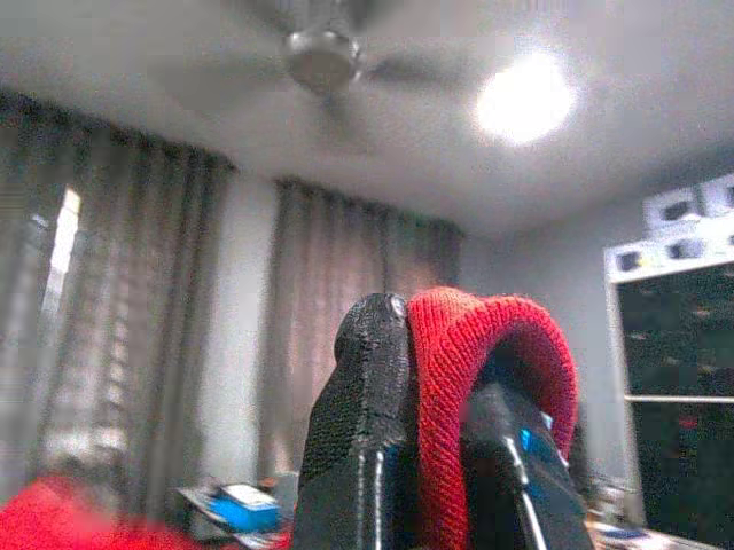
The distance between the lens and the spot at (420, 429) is 2 inches.
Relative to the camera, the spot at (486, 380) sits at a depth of 3 inches.
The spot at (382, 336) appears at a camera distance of 3 inches.
